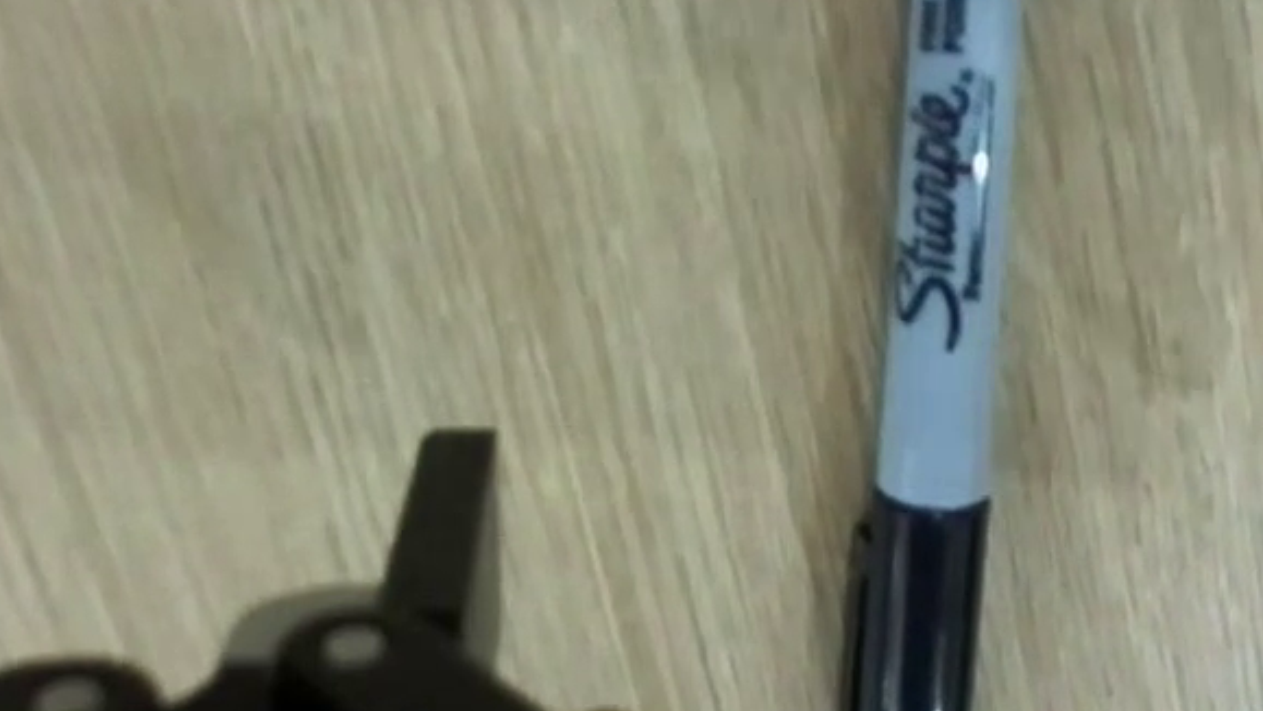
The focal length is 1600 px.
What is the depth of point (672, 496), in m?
0.188
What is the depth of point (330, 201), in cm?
17.9
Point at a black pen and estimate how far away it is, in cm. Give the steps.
Pixel: (925, 517)
Endpoints: (893, 250), (1004, 260)
Size in pixels = sqrt((1004 - 893)^2 + (260 - 250)^2) = 111 px
True size ≈ 1.2 cm
Distance from the camera = focal length * true size / size in pixels = 1600 * 1.2 / 111 = 17.3 cm
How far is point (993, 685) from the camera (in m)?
0.194
